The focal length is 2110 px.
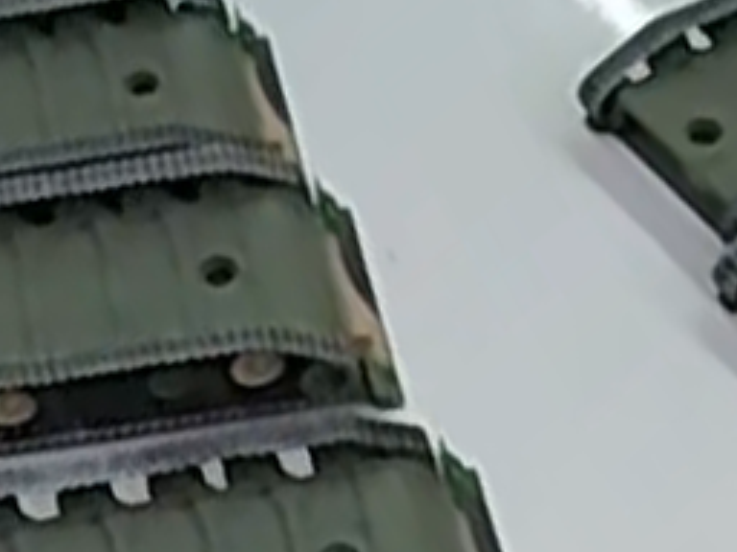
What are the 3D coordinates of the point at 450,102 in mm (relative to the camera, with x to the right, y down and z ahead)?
(14, -31, 384)

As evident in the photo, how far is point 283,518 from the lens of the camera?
0.301 meters

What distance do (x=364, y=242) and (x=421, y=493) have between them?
59 millimetres

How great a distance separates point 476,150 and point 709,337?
54 millimetres

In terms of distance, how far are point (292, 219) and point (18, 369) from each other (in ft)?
0.181

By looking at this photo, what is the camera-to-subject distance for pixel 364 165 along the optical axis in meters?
0.372

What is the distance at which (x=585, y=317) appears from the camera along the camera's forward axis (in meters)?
0.348

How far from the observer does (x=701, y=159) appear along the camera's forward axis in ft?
1.180

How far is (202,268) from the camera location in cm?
33.1

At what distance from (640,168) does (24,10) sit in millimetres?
109

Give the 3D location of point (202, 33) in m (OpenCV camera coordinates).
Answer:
(-0.029, -0.043, 0.370)

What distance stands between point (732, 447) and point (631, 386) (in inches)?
0.71

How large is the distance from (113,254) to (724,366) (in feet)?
0.319

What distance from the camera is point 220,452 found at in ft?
0.997

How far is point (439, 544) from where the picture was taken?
0.303m

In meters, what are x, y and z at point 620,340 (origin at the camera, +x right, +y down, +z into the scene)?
(0.040, 0.010, 0.346)

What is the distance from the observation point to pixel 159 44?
36.7 centimetres

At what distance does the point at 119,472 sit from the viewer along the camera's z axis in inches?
11.88
